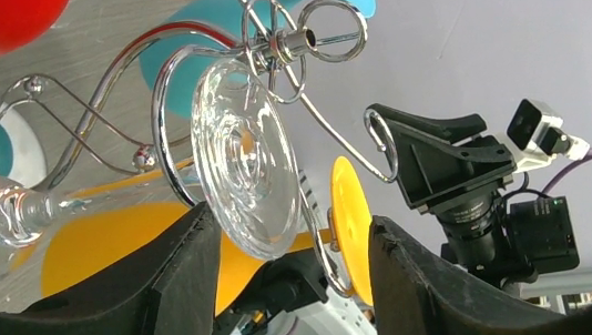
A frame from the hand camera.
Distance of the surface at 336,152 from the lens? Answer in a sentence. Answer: The surface at 336,152 has a depth from the camera of 87.9 centimetres.
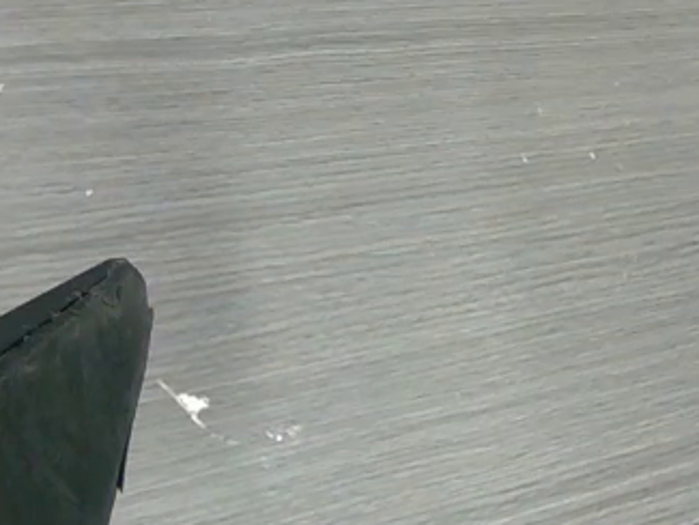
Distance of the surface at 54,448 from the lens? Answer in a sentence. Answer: The surface at 54,448 has a depth from the camera of 11.7 centimetres.
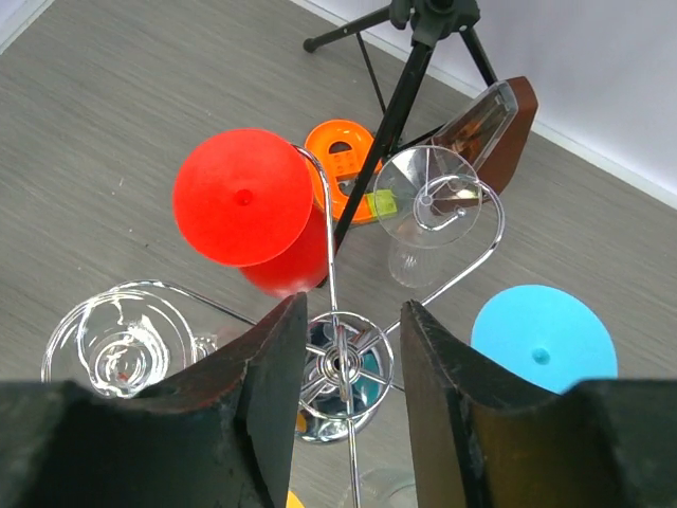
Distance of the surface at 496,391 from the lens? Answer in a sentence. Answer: The surface at 496,391 has a depth from the camera of 7.3 centimetres.
